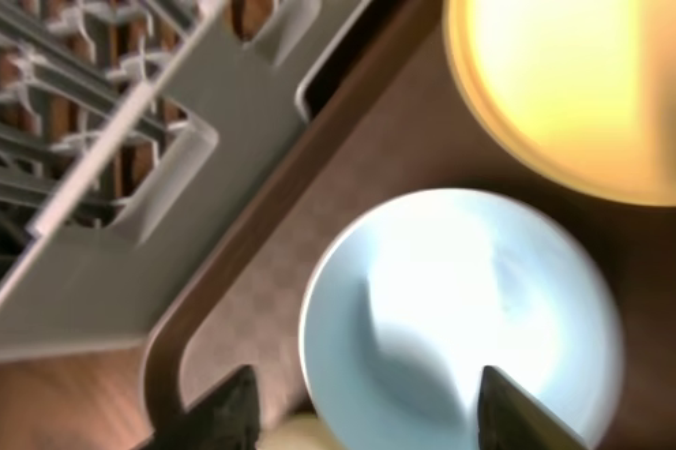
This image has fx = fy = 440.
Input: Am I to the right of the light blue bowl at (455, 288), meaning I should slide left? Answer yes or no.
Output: no
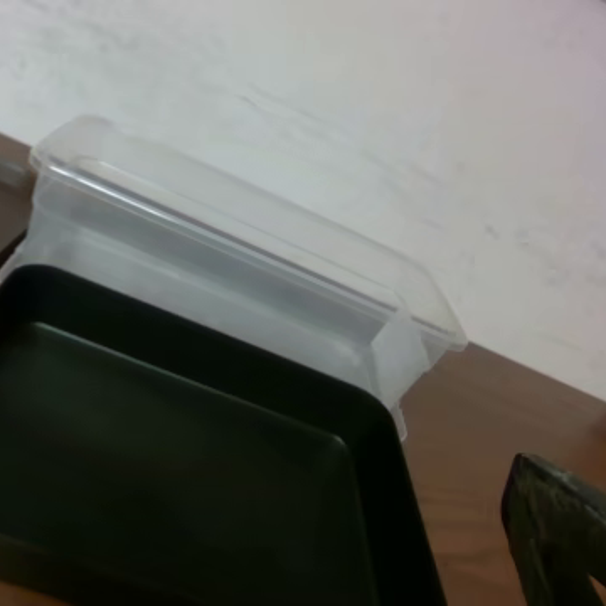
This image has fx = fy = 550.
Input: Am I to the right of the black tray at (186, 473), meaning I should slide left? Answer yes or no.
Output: yes
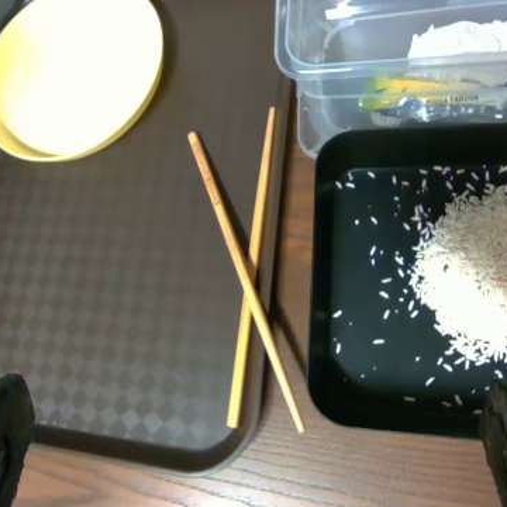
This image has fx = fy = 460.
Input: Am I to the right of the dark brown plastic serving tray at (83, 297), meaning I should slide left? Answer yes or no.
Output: yes
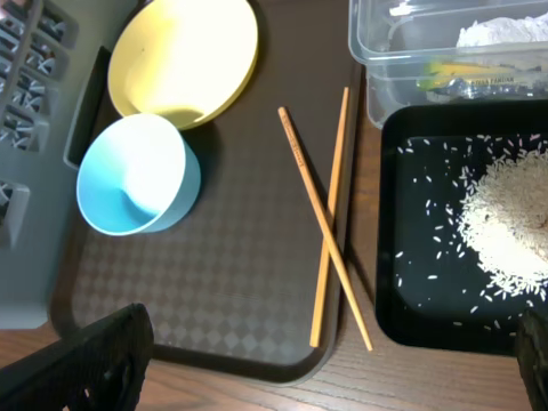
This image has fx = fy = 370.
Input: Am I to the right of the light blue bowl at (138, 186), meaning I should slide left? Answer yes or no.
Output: yes
